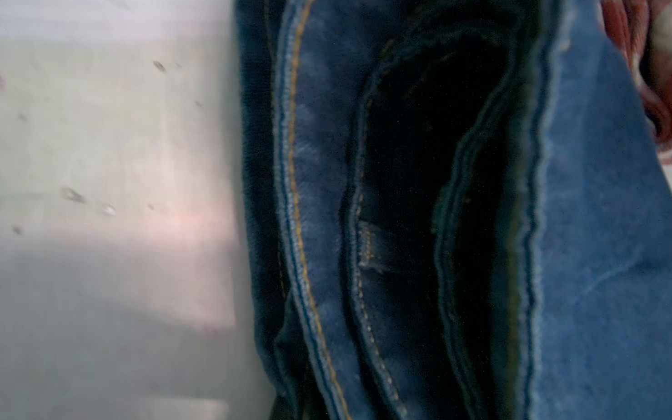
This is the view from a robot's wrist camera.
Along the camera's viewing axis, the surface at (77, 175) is 0.076 m out.
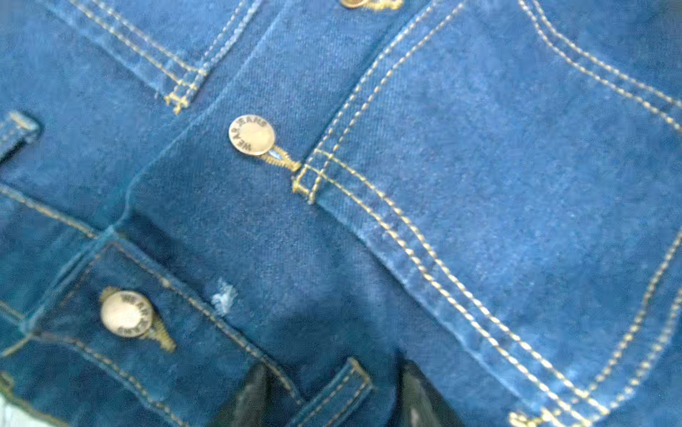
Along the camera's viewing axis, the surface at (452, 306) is 0.084 m out.
